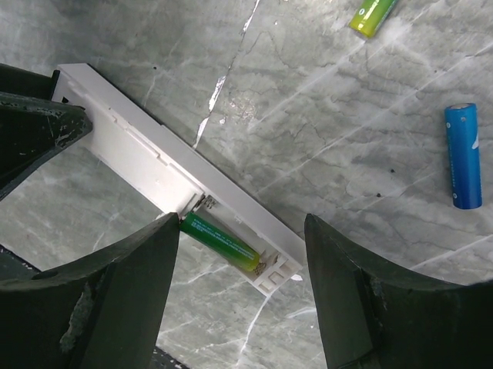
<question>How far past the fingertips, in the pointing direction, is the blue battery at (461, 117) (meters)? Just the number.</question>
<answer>0.011</answer>
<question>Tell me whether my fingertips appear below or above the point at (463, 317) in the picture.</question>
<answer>above</answer>
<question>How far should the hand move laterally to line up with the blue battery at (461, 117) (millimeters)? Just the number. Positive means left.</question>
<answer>-84</answer>
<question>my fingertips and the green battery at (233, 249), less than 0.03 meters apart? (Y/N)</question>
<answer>Y</answer>
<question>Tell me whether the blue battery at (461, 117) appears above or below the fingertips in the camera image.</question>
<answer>above</answer>
